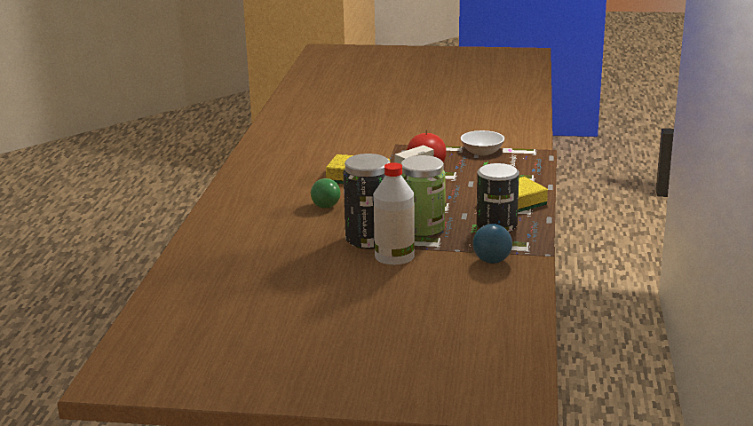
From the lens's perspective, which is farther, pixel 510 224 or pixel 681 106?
pixel 681 106

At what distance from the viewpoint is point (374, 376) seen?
5.226ft

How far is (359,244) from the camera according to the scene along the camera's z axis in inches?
77.21

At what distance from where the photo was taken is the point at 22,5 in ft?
14.518

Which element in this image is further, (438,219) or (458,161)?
(458,161)

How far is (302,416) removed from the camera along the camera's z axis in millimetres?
1507

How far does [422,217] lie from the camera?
1.984 meters

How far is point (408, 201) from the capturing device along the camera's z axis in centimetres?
187.2

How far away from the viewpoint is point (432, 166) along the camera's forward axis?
1.968m

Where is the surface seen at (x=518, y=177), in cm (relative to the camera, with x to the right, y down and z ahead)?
(25.0, -6.2, 198.6)

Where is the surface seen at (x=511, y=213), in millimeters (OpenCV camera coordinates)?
(239, 1, 1998)

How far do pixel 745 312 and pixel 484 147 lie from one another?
24.29 inches

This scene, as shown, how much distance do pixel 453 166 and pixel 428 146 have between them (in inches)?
3.60

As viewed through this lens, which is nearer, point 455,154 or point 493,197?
point 493,197

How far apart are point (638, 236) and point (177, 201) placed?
1636 millimetres

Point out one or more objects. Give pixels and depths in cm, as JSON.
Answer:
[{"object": "ball", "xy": [325, 193], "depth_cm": 209.8}, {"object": "bowl", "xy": [482, 142], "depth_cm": 240.7}]

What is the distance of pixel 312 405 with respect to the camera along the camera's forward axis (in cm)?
153.1

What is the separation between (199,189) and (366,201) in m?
2.340
